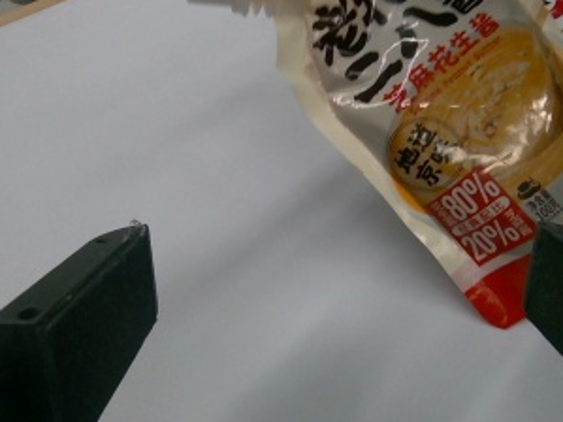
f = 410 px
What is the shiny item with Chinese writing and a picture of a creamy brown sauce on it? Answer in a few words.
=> A pouch of sesame peanut sauce
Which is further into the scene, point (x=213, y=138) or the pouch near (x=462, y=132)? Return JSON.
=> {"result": "point (x=213, y=138)"}
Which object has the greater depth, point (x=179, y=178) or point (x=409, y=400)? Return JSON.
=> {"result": "point (x=179, y=178)"}
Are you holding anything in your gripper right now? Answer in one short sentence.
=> No, my jaws are open with nothing gripped between them.
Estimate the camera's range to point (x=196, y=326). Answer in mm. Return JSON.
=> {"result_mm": 158}
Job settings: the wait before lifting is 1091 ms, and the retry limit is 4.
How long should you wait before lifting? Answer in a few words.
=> 1091 ms
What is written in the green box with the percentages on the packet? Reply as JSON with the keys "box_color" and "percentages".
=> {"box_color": "red, not green", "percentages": ["80%", "20%"]}
